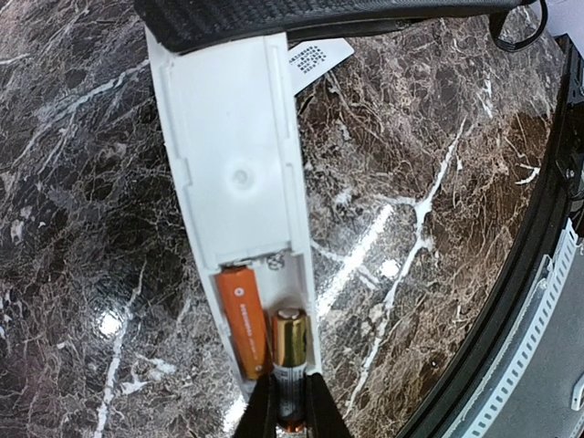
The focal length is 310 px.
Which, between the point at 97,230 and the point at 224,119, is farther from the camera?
the point at 97,230

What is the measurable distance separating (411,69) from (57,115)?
27.1cm

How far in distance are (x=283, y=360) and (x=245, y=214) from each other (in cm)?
4.3

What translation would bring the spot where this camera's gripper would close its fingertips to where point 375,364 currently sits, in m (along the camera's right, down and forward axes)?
(0.065, 0.053, 0.117)

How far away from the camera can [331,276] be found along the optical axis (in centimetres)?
20.3

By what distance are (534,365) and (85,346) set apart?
43.6cm

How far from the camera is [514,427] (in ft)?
0.819

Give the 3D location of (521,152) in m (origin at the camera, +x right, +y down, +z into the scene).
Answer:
(0.245, -0.070, 0.254)

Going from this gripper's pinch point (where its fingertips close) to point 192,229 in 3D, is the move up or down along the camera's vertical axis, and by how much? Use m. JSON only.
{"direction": "up", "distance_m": 0.052}

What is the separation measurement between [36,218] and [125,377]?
120 mm

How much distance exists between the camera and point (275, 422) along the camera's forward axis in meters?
0.074

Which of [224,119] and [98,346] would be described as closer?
[224,119]

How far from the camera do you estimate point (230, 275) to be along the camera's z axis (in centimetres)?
7.6

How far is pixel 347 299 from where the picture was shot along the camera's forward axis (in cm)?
20.5

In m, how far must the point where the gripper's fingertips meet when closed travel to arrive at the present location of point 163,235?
0.124

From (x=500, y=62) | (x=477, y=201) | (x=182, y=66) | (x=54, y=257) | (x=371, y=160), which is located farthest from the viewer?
(x=500, y=62)

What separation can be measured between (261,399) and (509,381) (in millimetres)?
324

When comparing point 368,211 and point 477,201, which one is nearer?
point 368,211

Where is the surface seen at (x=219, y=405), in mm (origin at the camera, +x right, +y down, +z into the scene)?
(-44, 125, 184)

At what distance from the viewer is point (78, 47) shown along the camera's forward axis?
168 mm

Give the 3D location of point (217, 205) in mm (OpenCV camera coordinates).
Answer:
(-15, -3, 68)

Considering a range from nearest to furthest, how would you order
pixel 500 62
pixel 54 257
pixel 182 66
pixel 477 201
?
pixel 182 66 → pixel 54 257 → pixel 477 201 → pixel 500 62

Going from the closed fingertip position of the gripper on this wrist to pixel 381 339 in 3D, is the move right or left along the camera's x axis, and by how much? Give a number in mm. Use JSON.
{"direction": "right", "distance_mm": 69}

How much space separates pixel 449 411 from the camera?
22.6 cm

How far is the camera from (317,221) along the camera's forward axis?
20.2 centimetres

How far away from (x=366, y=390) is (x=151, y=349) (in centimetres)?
15.6

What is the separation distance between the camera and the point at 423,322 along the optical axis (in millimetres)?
219
